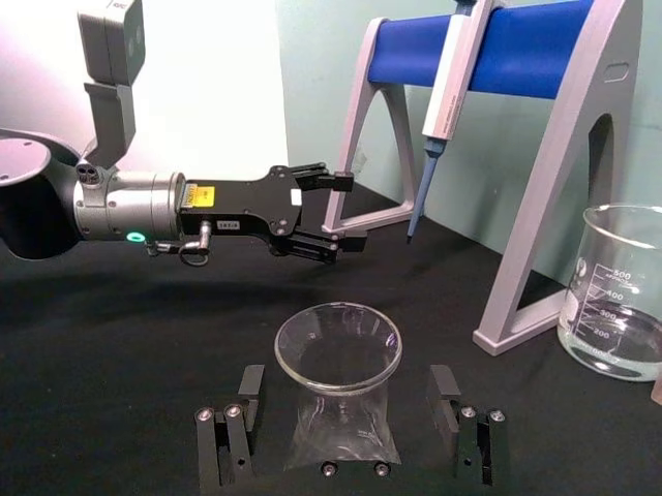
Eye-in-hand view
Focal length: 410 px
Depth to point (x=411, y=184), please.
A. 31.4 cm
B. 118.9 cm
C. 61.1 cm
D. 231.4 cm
C
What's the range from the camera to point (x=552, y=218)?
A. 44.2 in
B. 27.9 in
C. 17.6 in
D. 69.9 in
C
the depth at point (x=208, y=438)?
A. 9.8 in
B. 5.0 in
B
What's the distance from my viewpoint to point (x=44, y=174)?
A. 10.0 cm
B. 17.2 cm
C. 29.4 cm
C
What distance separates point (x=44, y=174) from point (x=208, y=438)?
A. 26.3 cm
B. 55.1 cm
A
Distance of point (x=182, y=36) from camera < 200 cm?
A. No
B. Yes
B
